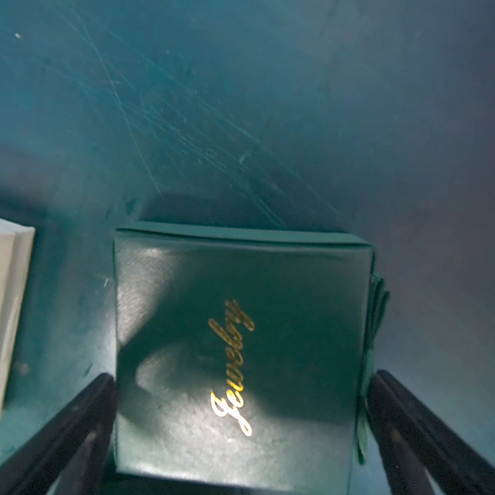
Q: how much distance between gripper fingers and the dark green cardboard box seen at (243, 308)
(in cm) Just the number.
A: 3.6
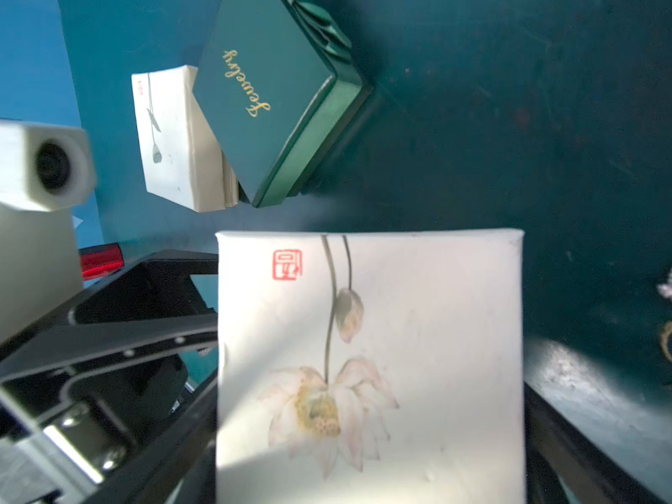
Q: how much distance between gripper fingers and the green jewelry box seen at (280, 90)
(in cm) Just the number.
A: 12.9
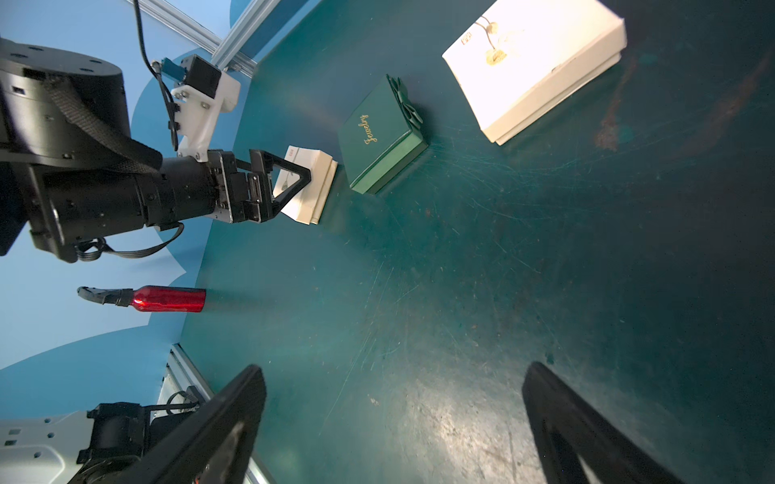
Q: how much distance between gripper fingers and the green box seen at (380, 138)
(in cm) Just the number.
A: 21.8
